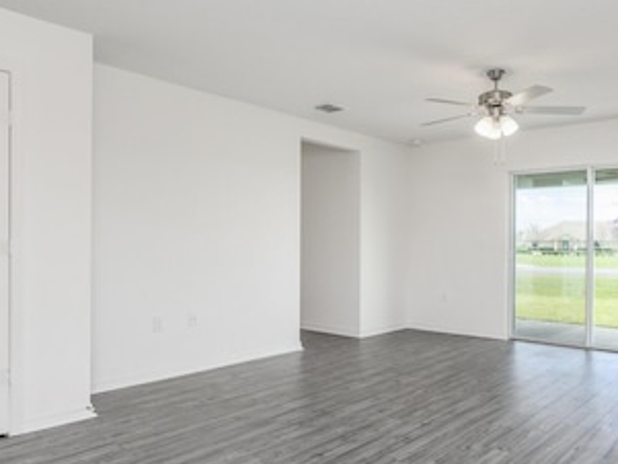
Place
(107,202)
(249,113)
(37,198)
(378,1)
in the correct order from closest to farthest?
(378,1)
(37,198)
(107,202)
(249,113)

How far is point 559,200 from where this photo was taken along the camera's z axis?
6133mm

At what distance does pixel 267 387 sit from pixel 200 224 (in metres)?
1.71

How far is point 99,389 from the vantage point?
445 cm

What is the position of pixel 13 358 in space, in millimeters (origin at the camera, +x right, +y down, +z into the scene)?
(-1869, 823, 3553)

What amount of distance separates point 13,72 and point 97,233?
139 centimetres

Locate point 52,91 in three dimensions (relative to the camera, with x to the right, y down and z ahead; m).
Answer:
(-1.70, -0.95, 3.76)

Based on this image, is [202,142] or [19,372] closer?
[19,372]

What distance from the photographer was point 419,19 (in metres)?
3.27

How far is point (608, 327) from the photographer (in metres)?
5.76

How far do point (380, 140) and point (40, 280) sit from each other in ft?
15.6

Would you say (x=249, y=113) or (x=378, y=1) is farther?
(x=249, y=113)

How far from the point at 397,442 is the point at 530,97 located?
2.64m

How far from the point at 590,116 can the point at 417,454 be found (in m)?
4.35

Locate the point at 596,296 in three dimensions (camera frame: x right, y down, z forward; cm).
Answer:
(343, 77, 576)

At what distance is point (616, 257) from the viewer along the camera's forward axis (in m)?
5.60

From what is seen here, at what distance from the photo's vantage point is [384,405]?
3.93 meters

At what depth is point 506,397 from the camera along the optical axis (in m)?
4.03

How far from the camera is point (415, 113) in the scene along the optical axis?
18.5 feet

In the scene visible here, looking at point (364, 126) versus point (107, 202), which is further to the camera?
point (364, 126)

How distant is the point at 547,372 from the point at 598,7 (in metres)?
3.31

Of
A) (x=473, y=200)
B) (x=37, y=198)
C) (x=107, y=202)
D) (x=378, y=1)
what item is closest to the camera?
(x=378, y=1)

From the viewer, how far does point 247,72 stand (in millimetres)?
4557
